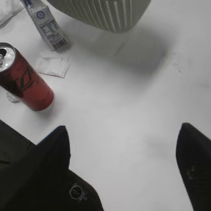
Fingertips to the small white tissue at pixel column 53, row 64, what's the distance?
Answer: 383 millimetres
